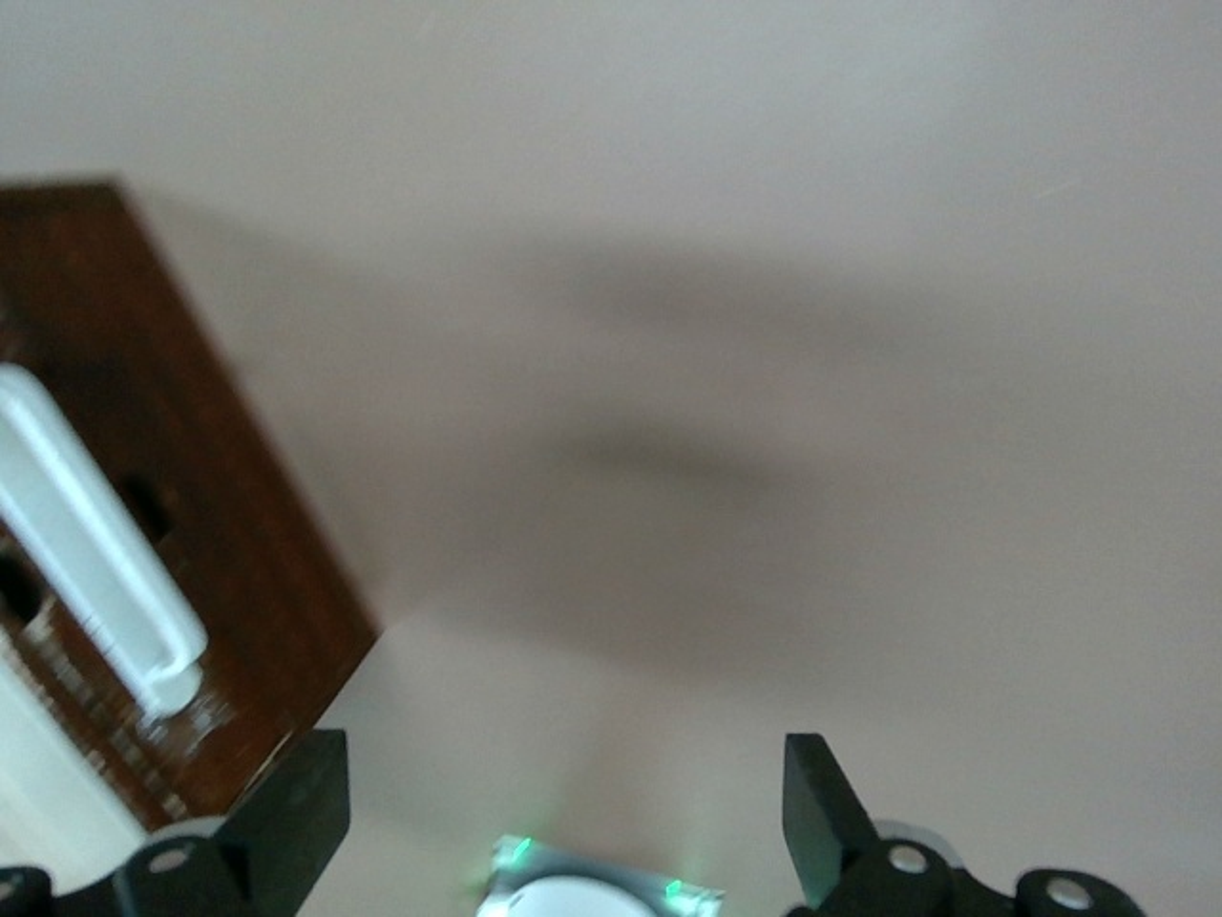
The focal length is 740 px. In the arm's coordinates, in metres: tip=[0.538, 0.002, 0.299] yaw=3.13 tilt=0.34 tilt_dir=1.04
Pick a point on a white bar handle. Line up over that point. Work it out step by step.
White bar handle: at (96, 545)
Going straight down, the gripper lands at: (681, 330)
Offset right in the picture ≈ -0.297 m
Offset up in the picture ≈ -0.090 m
Picture right, in the arm's axes = (cos(yaw), sin(yaw)) = (cos(3.13), sin(3.13)) = (-1.000, 0.012)
Picture up, in the arm's axes = (-sin(yaw), cos(yaw)) = (-0.012, -1.000)
Move = offset right × picture right + offset up × picture up = -0.297 × (-1.000, 0.012) + (-0.090) × (-0.012, -1.000) = (0.298, 0.086) m
Goal = tip + move = (0.538, 0.002) + (0.298, 0.086) = (0.836, 0.088) m
Length of the move = √(0.298² + 0.086²) = 0.310 m
Lined up before the move (within 0.02 m)? 0.310 ≥ 0.02, so no
